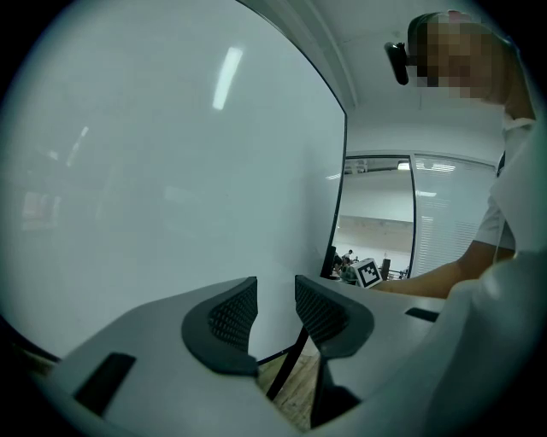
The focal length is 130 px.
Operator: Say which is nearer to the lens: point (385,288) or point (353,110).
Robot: point (385,288)
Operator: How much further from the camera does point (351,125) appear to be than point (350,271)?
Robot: 1.12 m
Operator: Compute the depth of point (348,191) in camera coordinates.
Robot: 2.87 m
